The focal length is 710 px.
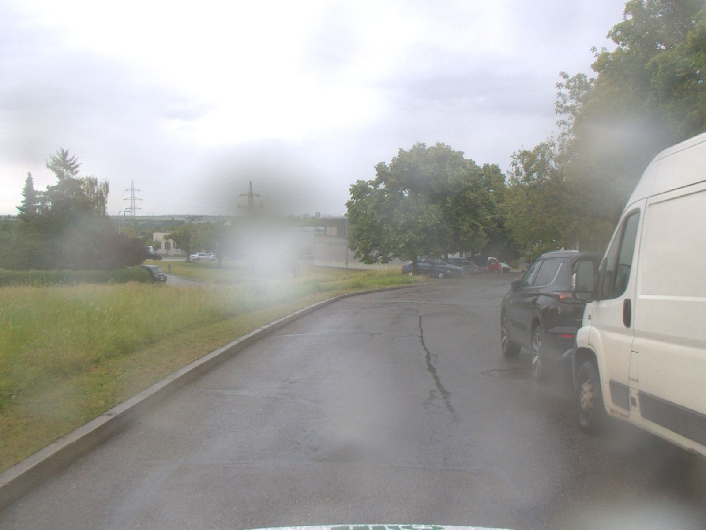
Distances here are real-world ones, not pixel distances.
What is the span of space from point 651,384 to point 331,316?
1469cm

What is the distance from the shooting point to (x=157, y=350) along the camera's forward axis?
1081 cm

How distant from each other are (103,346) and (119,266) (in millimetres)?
71484

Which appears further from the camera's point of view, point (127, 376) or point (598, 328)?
point (127, 376)

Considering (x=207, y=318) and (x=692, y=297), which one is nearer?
(x=692, y=297)

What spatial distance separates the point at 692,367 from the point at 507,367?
6.15 meters

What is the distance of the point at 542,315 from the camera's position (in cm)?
938

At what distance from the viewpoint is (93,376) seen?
8.53 metres

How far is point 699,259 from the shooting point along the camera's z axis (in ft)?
15.5

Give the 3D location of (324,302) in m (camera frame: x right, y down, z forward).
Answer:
(-0.96, 1.18, 23.47)

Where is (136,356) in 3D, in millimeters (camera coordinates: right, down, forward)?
(-3079, 1243, 10139)

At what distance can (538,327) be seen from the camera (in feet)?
32.8

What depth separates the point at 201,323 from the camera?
1429 centimetres

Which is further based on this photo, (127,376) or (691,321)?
(127,376)

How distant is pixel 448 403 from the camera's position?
26.7ft

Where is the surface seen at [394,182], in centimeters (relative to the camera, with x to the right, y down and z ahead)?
(274, -521, 4697)

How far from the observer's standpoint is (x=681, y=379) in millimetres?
4907

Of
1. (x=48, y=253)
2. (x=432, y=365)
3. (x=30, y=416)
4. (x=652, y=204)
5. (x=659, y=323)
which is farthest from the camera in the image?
(x=48, y=253)

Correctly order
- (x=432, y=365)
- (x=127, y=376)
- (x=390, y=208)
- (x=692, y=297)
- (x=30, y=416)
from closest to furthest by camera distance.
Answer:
(x=692, y=297)
(x=30, y=416)
(x=127, y=376)
(x=432, y=365)
(x=390, y=208)

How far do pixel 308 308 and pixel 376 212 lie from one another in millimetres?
26932

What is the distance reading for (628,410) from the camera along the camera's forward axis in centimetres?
593

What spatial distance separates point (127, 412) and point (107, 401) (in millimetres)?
505

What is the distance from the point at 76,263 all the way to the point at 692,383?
80535 millimetres
